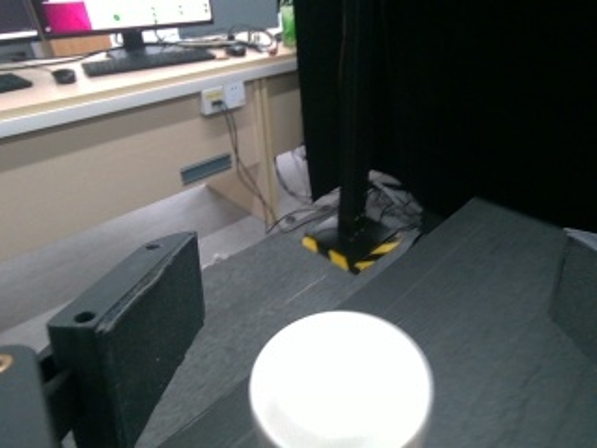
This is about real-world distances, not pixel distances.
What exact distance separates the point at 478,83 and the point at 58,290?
1.745m

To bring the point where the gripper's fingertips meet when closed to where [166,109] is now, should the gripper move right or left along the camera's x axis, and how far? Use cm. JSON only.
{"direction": "left", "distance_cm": 47.9}

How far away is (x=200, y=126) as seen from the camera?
5.139ft

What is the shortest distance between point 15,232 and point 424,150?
53.30 inches

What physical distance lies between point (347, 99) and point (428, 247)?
83.2cm

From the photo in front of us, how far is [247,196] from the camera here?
2.080 meters

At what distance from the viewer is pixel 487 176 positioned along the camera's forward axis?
122.9 centimetres

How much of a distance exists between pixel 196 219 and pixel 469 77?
1467 millimetres

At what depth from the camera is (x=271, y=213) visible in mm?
1966

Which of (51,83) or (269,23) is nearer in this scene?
(51,83)

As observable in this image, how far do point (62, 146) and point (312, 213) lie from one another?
115.2cm

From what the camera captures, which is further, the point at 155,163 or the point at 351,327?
the point at 155,163

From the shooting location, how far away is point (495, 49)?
1.074 metres

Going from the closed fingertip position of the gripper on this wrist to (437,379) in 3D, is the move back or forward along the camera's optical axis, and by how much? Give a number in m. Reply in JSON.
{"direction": "forward", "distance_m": 0.442}

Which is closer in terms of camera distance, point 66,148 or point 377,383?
point 377,383

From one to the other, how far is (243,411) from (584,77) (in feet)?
3.433

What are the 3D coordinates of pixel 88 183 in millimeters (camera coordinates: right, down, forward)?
(-688, -132, 1386)

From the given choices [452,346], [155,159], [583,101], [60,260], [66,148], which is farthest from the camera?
[60,260]

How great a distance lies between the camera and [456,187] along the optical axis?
1.340 metres

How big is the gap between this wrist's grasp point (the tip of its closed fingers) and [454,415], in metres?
0.498

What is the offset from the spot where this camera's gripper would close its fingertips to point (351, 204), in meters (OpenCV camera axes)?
(0.211, -0.090, 1.613)

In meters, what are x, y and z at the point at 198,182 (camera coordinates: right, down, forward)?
(-0.396, -0.169, 1.661)

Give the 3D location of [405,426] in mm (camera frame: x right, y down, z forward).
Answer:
(72, 135, 263)

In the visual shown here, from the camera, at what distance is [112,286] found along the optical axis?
75 millimetres

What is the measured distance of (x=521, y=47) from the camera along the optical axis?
1016mm

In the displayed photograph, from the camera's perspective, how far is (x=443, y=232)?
849 millimetres

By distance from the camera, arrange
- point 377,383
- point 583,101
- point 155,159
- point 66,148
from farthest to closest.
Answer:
1. point 155,159
2. point 66,148
3. point 583,101
4. point 377,383
